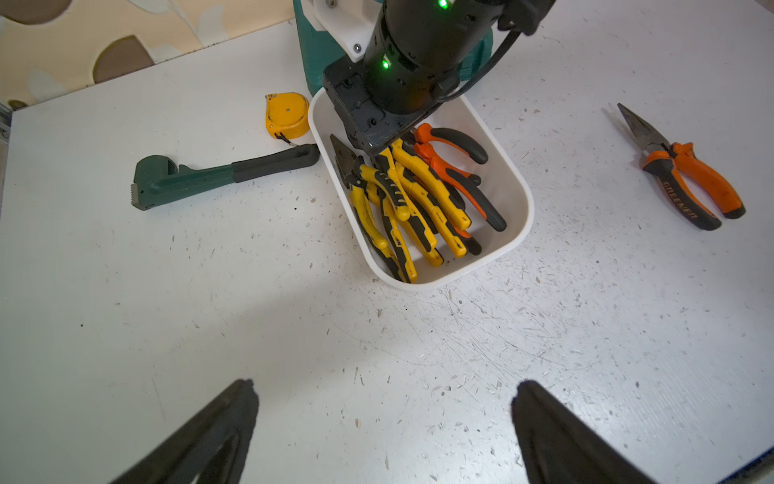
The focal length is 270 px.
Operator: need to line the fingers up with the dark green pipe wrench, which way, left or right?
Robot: Left.
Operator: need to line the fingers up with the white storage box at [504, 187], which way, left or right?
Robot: Right.
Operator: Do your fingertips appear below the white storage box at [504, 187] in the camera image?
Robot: Yes.
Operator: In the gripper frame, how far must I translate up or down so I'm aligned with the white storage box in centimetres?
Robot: 1.0 cm up.
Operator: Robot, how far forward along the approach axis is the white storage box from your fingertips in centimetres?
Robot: Roughly 20.1 cm.
